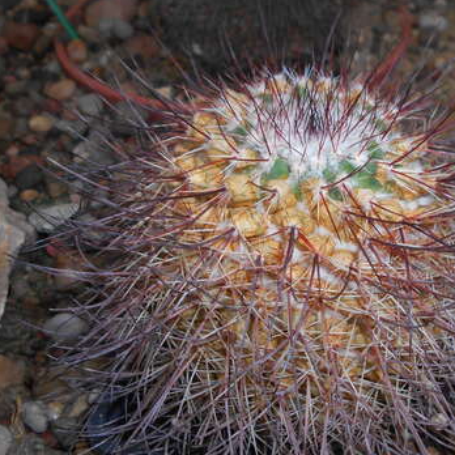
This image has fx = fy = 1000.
- depth gap the pebble near column 113, row 8 vs pixel column 264, row 183: 14.6 cm
- depth gap pixel column 5, row 141 vs pixel column 245, row 152: 9.8 cm
- pixel column 300, row 307 camera depth: 24.0 cm
- point-to-point distance pixel column 264, row 183–the pebble near column 113, row 8: 17.5 cm
- pixel column 5, row 141 distance from pixel column 300, row 307: 15.6 cm
